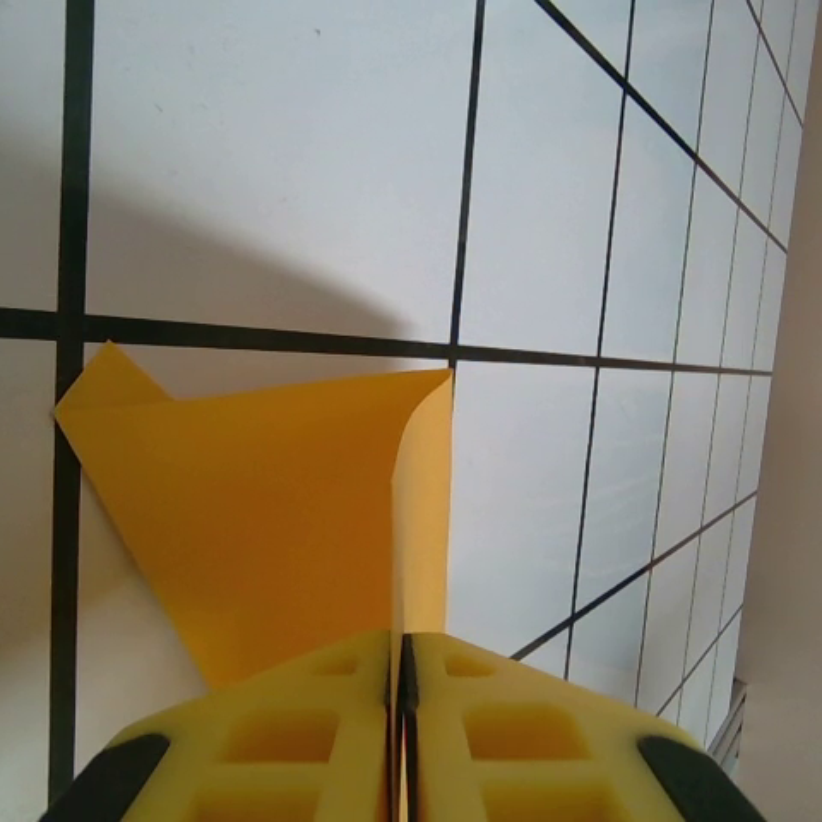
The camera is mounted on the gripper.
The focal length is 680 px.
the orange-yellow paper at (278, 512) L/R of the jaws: left
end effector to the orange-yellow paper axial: 2 cm
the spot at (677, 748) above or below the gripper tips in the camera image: below
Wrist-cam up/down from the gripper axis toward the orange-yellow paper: up
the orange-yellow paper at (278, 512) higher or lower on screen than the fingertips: higher
